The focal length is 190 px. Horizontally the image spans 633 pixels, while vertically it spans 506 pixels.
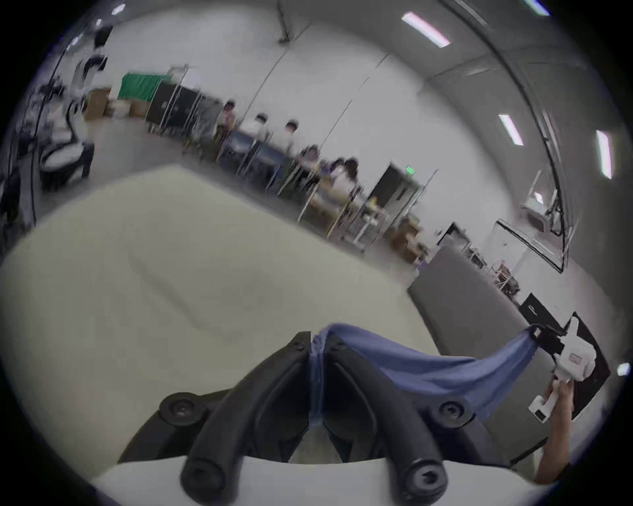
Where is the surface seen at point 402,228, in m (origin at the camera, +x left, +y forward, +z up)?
(-2.825, 5.760, 0.842)

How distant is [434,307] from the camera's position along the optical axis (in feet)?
3.55

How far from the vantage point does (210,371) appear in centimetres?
32.4

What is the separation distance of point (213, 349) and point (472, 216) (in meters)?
9.06

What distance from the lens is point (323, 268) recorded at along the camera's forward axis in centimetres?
99.9

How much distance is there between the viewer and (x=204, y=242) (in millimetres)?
638

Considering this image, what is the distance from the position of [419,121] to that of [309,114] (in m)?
3.49

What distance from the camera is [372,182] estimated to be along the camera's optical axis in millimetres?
5479

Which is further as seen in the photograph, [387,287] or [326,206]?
[326,206]

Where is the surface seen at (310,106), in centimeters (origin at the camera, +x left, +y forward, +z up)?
(19.5, 429.7, 424.1)

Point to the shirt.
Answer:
(427,373)

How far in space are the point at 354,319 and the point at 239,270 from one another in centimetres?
51.1

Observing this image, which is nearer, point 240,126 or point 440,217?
point 240,126

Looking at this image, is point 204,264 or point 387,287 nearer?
point 204,264

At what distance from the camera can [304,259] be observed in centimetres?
96.4

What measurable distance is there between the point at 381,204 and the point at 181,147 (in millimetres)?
6406

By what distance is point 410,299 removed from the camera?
1.33m

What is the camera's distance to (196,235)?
0.64 meters
